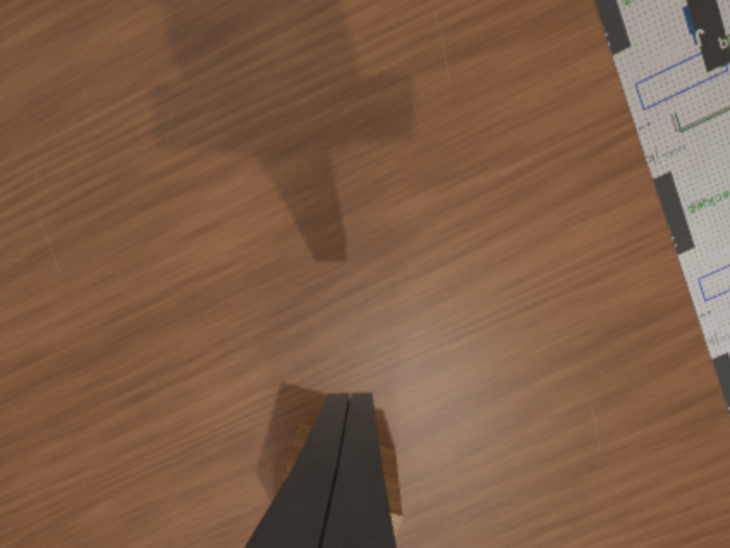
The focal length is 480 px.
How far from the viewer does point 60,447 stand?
0.228 metres

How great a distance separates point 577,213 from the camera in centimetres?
20.6

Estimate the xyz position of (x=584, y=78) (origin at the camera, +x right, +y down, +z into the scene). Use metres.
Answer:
(0.090, -0.079, 0.197)

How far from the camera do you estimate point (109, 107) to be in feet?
0.658

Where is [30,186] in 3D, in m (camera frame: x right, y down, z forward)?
(-0.140, -0.036, 0.206)

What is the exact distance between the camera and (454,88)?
19.8 centimetres

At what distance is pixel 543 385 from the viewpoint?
220mm

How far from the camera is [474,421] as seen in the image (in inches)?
8.81

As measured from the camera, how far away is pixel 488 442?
0.740 feet

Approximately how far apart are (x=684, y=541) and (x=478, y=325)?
161 millimetres

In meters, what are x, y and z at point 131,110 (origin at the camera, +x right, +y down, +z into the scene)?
(-0.095, -0.066, 0.201)

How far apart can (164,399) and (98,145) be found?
11.5 centimetres

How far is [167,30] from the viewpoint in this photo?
19.5cm

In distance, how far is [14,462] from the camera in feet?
0.752
